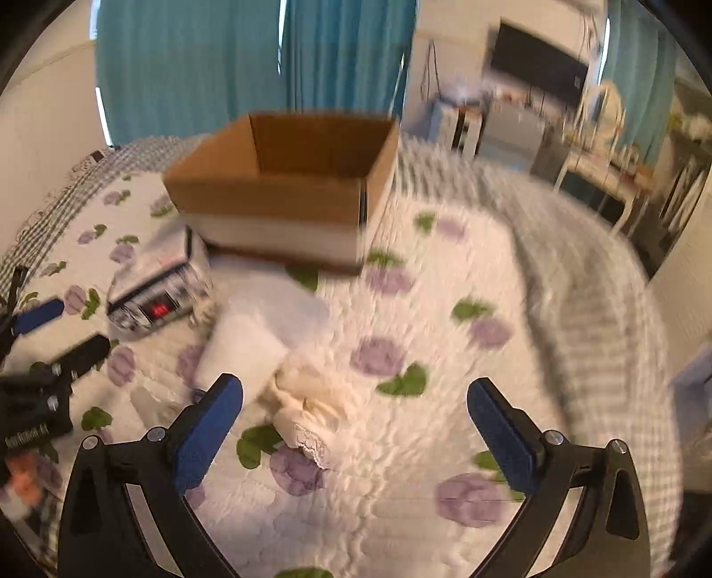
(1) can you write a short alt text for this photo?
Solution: a gripper reaches over a bed with a floral quilt, where an open box, a plastic-wrapped pack and some pale fabric are lying.
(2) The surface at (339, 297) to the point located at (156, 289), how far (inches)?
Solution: 7.0
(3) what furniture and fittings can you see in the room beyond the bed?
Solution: a wall-mounted screen, curtains, a white dressing table with a mirror
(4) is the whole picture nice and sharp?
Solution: no, parts are blurry
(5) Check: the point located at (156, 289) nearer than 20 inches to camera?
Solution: Yes
